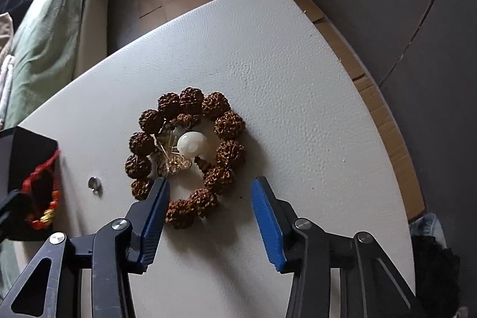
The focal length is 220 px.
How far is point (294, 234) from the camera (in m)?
0.074
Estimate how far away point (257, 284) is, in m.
0.112
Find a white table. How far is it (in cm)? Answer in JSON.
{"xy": [295, 97], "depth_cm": 13.9}
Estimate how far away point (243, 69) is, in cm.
15.8
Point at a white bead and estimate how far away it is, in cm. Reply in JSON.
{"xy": [192, 144], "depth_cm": 13.4}
